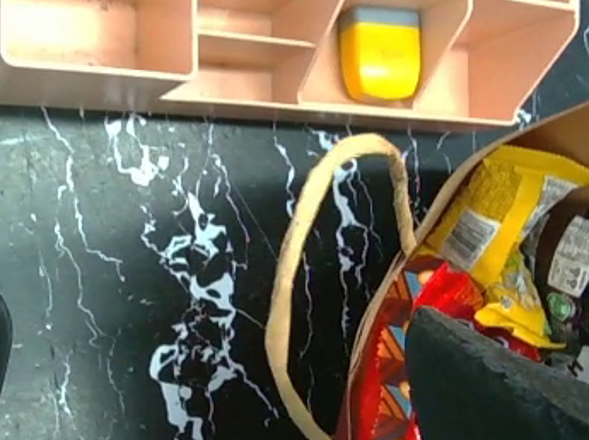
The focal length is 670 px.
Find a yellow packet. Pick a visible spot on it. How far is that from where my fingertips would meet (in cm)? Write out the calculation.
Where the fingertips would meet: pixel (203, 316), depth ≈ 14.9 cm
Yellow packet: pixel (518, 183), depth ≈ 34.3 cm
Ahead = object depth − fingertip depth = 34.3 − 14.9 = 19.4 cm
Right of the fingertips ≈ 16.0 cm
Down from the fingertips ≈ -4.4 cm
Total distance = √(ahead² + right² + down²) = √(19.4² + 16.0² + (-4.4)²) = 25.5 cm
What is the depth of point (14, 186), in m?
0.351
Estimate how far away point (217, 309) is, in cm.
39.5
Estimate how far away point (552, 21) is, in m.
0.403
